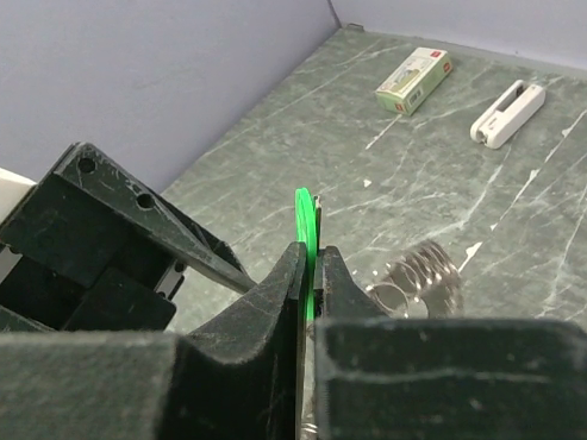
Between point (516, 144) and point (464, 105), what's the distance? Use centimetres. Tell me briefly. Estimated: 10.6 cm.
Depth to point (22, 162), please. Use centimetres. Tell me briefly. It's 69.1 cm away.
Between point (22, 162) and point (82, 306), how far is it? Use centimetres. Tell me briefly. Around 53.3 cm, point to point.
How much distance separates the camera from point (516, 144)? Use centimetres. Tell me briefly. 55.2 cm, roughly.
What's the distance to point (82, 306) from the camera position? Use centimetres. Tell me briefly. Roughly 25.3 cm from the viewpoint.
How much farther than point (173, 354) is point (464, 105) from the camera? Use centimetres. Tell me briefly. Estimated 59.2 cm.
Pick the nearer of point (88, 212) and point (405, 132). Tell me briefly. Looks like point (88, 212).
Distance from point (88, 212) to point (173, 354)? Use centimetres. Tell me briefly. Roughly 23.5 cm in a straight line.
